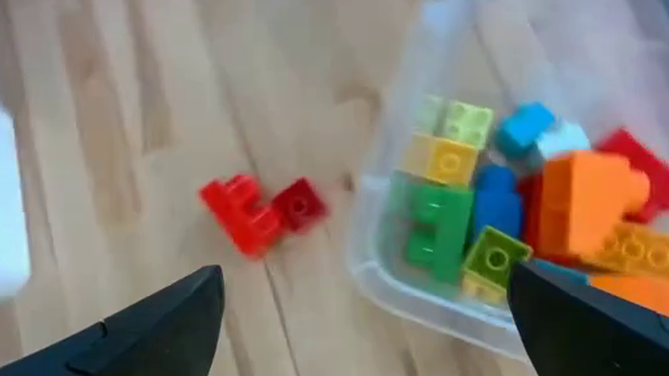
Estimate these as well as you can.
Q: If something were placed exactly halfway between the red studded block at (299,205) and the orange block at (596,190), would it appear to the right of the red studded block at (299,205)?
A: Yes.
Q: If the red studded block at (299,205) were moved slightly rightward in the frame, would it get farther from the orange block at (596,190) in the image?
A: No.
